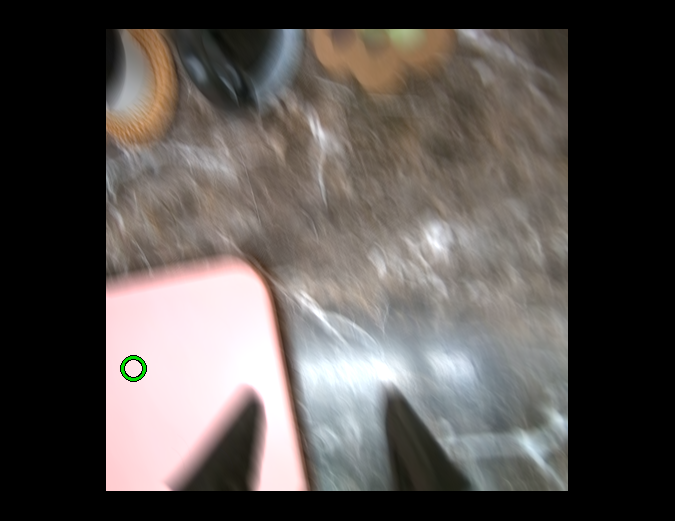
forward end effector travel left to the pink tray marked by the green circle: 15 centimetres
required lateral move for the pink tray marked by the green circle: left
